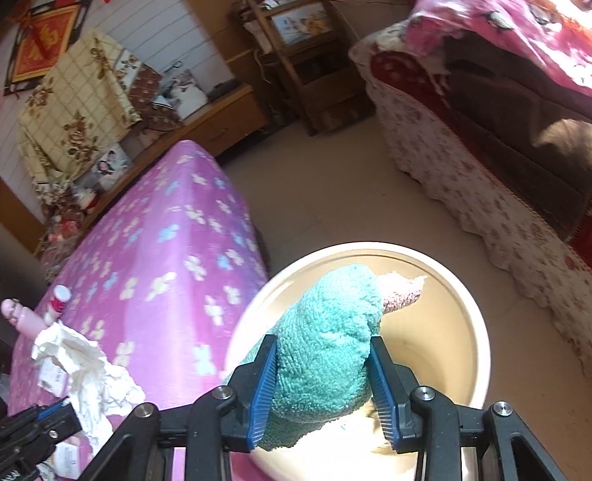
farther item, point (401, 179) vs point (515, 152) - Point (401, 179)
real distance point (339, 236) to point (515, 152) - 603 millimetres
depth of point (339, 236) - 824 millimetres
point (498, 367) camera depth - 389 millimetres
